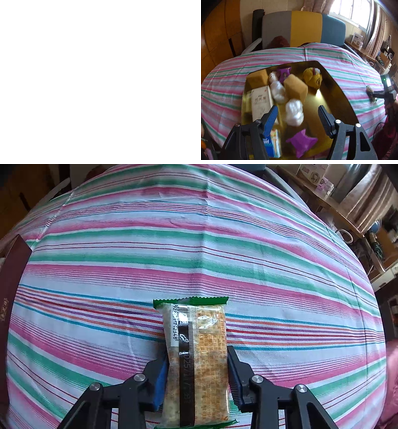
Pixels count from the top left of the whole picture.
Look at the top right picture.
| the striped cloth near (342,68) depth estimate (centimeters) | 36.7 |
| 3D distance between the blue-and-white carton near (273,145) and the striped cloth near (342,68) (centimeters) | 45.2 |
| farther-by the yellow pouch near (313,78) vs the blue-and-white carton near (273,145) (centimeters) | 11.4 |
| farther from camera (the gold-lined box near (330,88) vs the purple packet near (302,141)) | gold-lined box |
